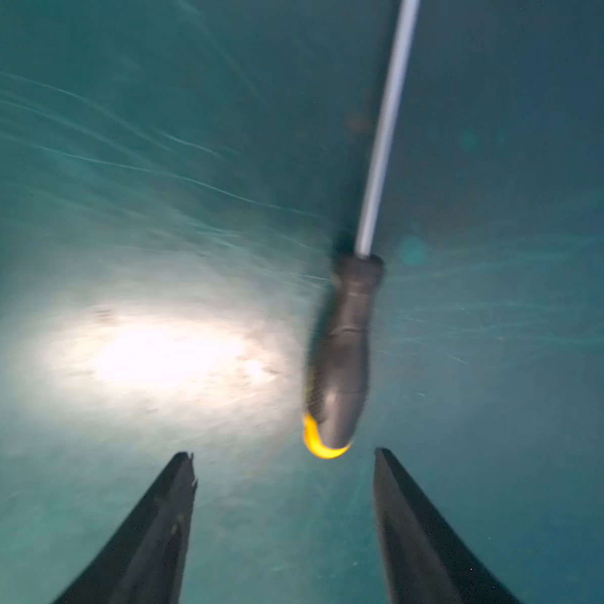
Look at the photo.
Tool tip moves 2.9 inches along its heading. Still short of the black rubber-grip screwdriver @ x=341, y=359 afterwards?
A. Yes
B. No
B
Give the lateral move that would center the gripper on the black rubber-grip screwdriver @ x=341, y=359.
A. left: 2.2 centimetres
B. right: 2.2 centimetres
B
